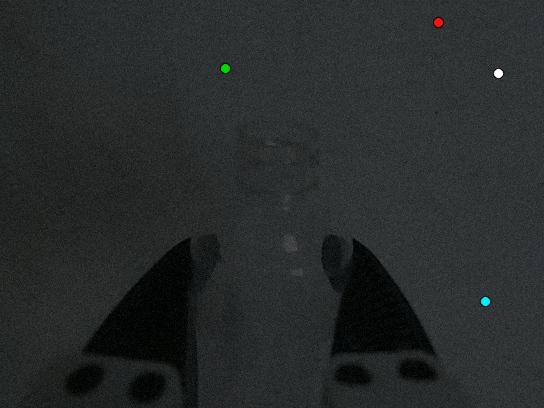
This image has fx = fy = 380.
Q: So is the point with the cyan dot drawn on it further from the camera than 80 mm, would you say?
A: Yes.
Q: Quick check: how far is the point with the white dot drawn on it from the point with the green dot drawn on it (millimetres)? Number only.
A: 132
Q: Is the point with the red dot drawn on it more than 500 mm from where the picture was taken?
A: No.
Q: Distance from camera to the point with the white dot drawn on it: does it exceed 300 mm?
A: No.
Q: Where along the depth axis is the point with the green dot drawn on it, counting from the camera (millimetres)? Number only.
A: 178
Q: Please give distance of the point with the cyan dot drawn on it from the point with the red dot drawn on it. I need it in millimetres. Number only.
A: 141
